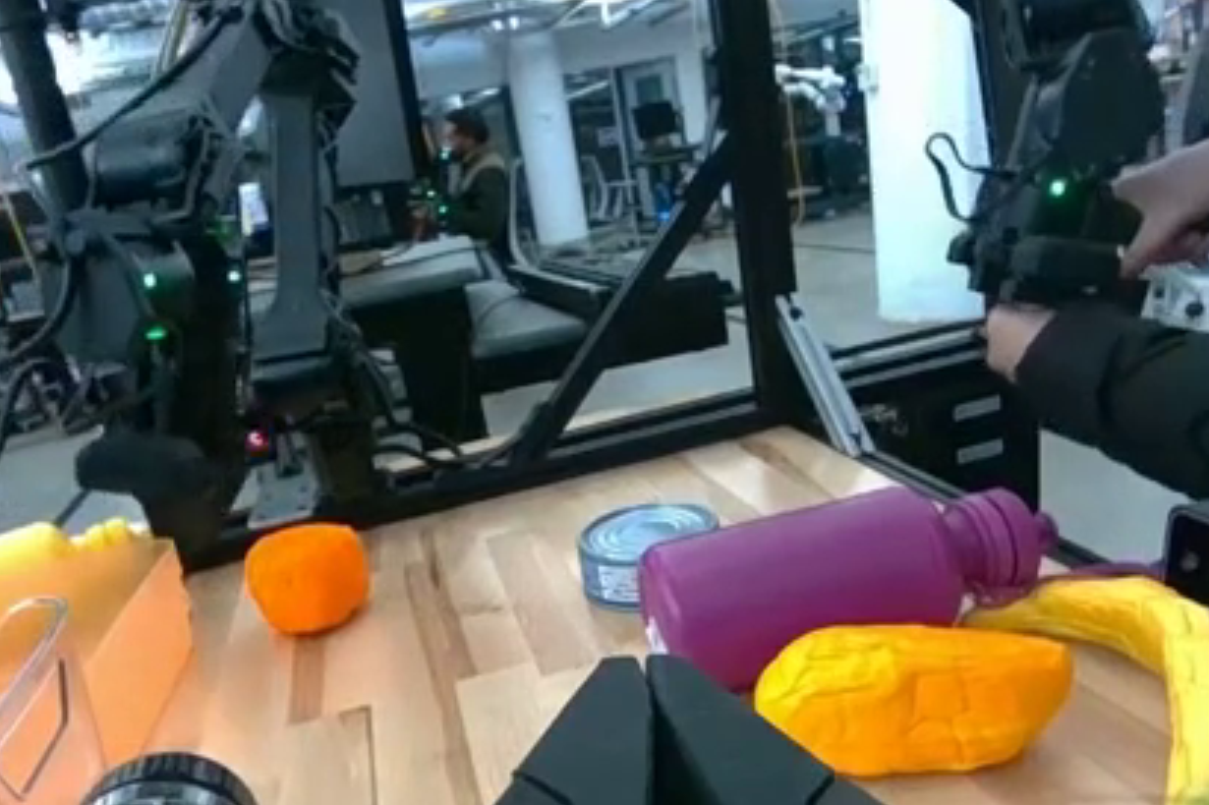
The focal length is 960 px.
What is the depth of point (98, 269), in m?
0.518
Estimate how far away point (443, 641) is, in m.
0.547
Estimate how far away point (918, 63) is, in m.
3.451
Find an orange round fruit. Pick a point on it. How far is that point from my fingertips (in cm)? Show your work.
Where the fingertips would meet: at (648, 691), depth ~ 11.0 cm
Orange round fruit: at (311, 576), depth ~ 56.8 cm
Forward = object depth - fingertip depth = 56.8 - 11.0 = 45.8 cm
Right of the fingertips ~ -15.8 cm
Down from the fingertips ~ 1.2 cm
Straight-line distance = sqrt(forward**2 + right**2 + down**2) = sqrt(45.8**2 + (-15.8)**2 + 1.2**2) = 48.5 cm
